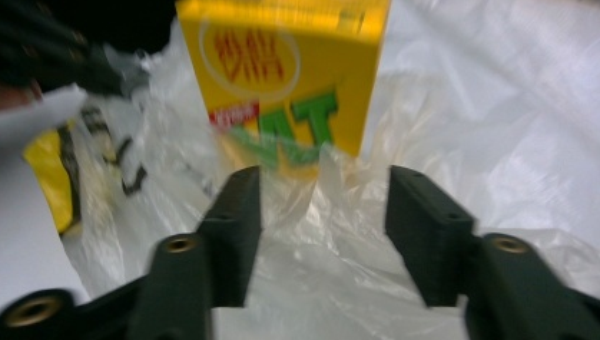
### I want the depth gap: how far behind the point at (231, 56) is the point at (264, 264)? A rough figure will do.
4 centimetres

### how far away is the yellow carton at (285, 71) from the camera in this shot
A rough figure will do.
10 centimetres

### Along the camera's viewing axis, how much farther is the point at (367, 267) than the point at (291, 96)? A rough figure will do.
3 centimetres

